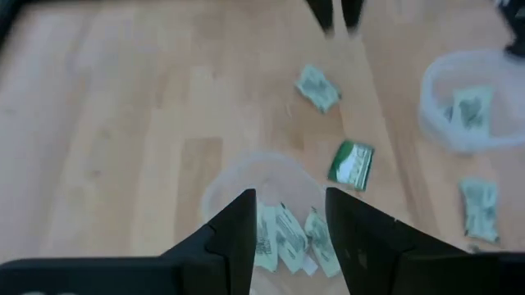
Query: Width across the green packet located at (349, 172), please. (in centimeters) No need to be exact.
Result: 4 cm.
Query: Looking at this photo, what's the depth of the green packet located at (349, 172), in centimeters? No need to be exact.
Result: 28 cm.
